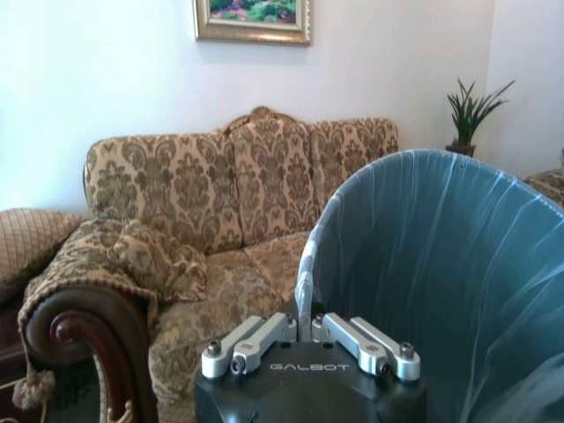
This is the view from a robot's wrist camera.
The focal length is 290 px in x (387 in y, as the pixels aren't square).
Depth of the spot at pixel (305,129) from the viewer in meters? 1.92 m
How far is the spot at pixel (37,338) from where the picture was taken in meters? 0.89 m
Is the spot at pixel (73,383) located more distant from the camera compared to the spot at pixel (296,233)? No
